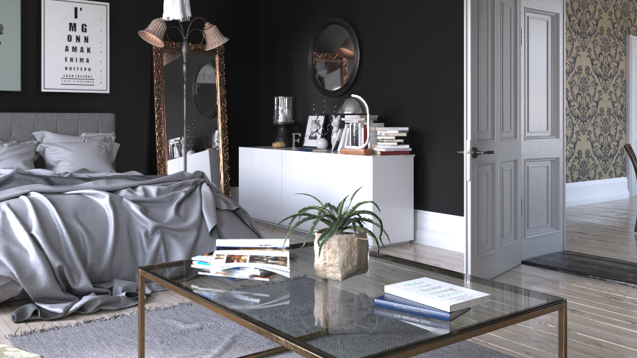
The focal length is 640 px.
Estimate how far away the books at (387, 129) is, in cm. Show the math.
Edge pixels: (370, 129), (409, 129)
Actual size ≈ 38.0 cm
Apparent size = 409 - 370 = 39 px
Depth = focal length * actual size / apparent size = 640 * 38.0 / 39 = 623.6 cm
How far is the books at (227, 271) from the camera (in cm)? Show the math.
Edge pixels: (191, 266), (273, 273)
Actual size ≈ 35.3 cm
Apparent size = sqrt((273 - 191)^2 + (273 - 266)^2) = 82 px
Depth = focal length * actual size / apparent size = 640 * 35.3 / 82 = 275.5 cm
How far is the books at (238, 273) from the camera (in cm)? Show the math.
Edge pixels: (199, 269), (289, 276)
Actual size ≈ 38.6 cm
Apparent size = sqrt((289 - 199)^2 + (276 - 269)^2) = 90 px
Depth = focal length * actual size / apparent size = 640 * 38.6 / 90 = 274.5 cm
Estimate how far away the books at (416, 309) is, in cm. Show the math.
Edge pixels: (374, 300), (461, 314)
Actual size ≈ 31.3 cm
Apparent size = sqrt((461 - 374)^2 + (314 - 300)^2) = 88 px
Depth = focal length * actual size / apparent size = 640 * 31.3 / 88 = 227.6 cm
